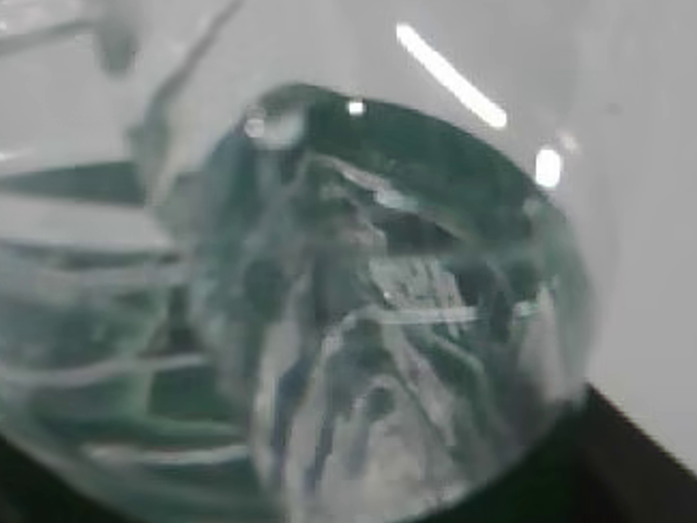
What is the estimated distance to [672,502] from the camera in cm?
8.9

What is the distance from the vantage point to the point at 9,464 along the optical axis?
0.095 metres

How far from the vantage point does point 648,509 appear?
0.087m

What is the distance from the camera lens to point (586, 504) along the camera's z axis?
0.093 m

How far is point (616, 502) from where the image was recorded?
8.8 centimetres
